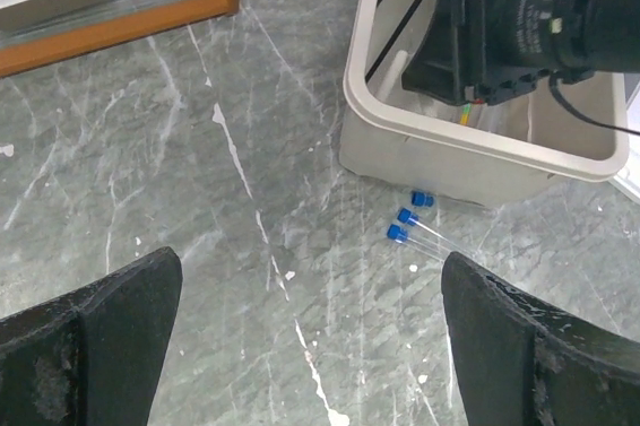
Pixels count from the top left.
Estimate the distance between the fingertips and the blue cap at 396,234.
A: 71 mm B: 302 mm C: 147 mm D: 623 mm
Answer: B
